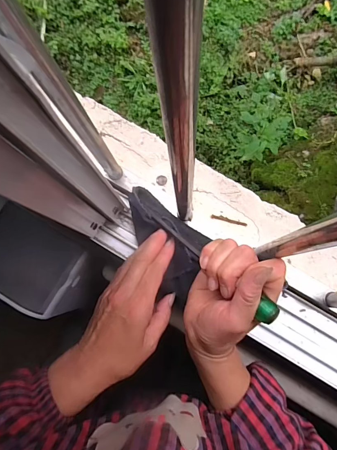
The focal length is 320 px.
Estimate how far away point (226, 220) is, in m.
0.452
